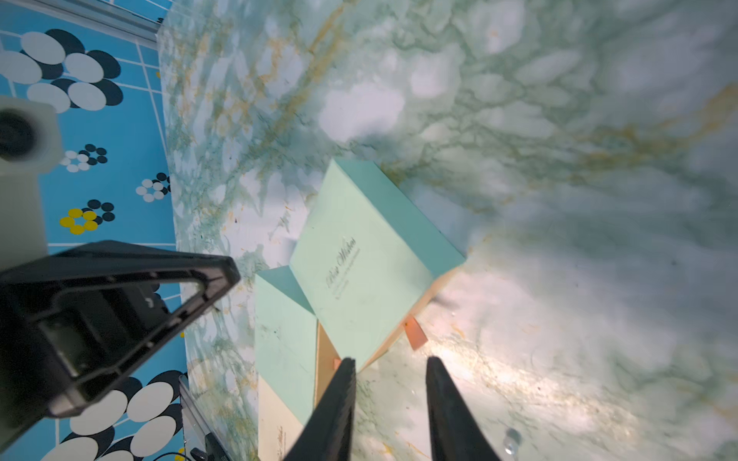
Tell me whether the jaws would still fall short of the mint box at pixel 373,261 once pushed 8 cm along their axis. no
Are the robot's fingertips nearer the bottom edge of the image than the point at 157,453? no
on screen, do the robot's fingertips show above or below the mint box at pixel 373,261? below
